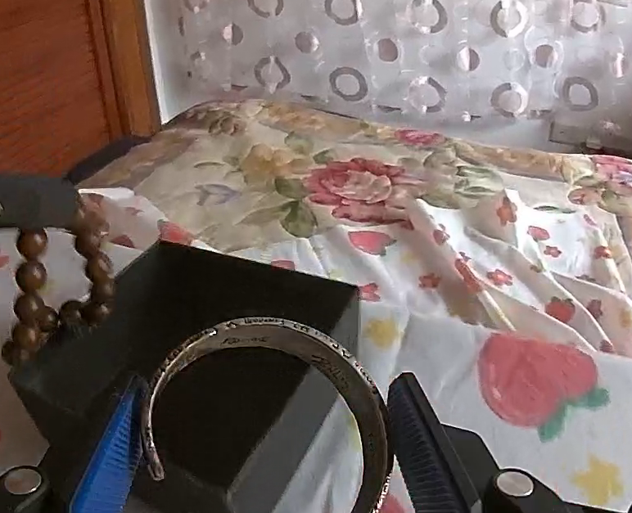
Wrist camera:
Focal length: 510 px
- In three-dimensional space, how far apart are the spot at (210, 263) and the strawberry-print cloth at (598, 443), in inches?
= 9.2
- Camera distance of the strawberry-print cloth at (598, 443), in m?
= 0.223
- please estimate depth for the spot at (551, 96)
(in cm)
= 171.8
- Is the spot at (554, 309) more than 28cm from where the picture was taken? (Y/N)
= Y
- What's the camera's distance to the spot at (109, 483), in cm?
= 8.1
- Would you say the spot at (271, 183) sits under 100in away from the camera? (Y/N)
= Y
